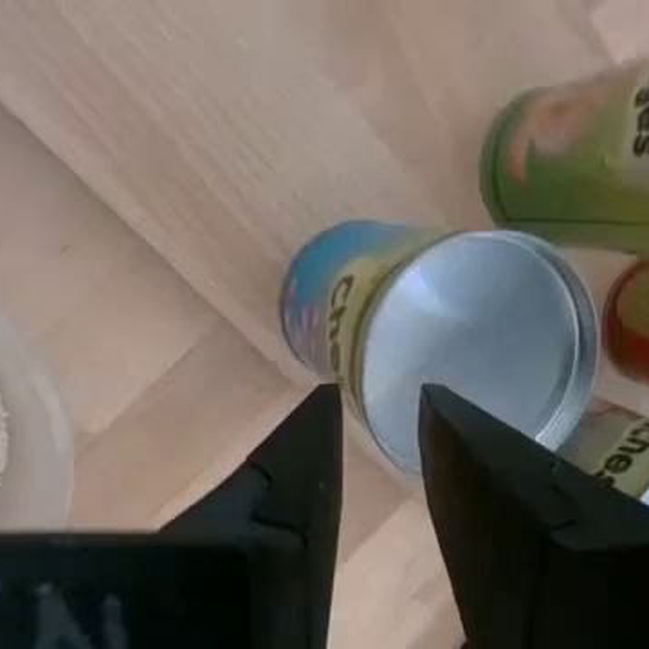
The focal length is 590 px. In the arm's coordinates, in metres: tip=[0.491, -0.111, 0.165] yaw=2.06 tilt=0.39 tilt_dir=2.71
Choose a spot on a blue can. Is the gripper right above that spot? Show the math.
Blue can: at (464, 343)
Spot straight below the gripper: (246, 329)
Offset right in the picture ≈ 0.038 m
Offset up in the picture ≈ 0.008 m, ignoring height (the point only appears below the landing spot because of the viewpoint)
Picture right, in the arm's axes = (cos(yaw), sin(yaw)) = (cos(2.06), sin(2.06)) = (-0.470, 0.883)
Picture up, in the arm's axes = (-sin(yaw), cos(yaw)) = (-0.883, -0.470)
Move = offset right * picture right + offset up * picture up = 0.038 * (-0.470, 0.883) + 0.008 * (-0.883, -0.470) = (-0.025, 0.030) m
Target = tip + move = (0.491, -0.111) + (-0.025, 0.030) = (0.466, -0.081) m
Length of the move = sqrt((-0.025)^2 + 0.030^2) = 0.039 m
Lined up (within 0.02 m)? 0.039 >= 0.02, so no
